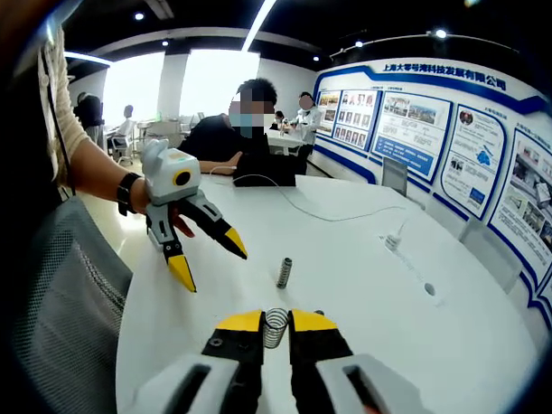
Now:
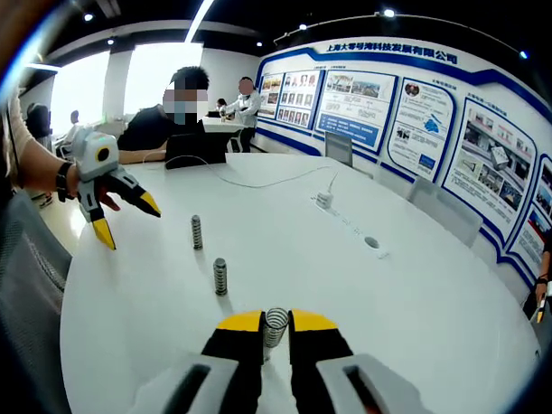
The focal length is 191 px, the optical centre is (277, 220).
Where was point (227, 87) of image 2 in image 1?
[284, 99]
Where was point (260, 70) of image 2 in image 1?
[317, 85]
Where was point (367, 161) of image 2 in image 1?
[420, 190]
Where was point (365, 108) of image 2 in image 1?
[421, 135]
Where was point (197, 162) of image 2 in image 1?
[267, 182]
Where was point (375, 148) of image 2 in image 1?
[429, 177]
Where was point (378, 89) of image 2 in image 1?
[435, 114]
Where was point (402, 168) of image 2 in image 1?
[453, 201]
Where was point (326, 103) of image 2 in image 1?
[383, 126]
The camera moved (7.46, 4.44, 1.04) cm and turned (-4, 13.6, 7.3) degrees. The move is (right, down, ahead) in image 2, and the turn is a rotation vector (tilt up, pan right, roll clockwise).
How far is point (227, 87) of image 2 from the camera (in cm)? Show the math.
In image 1: (284, 99)
Lens distortion: too large to triangulate
Estimated depth ≈ 367.7 cm
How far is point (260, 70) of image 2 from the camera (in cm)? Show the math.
In image 1: (317, 85)
Lens distortion: too large to triangulate
Estimated depth ≈ 363.0 cm
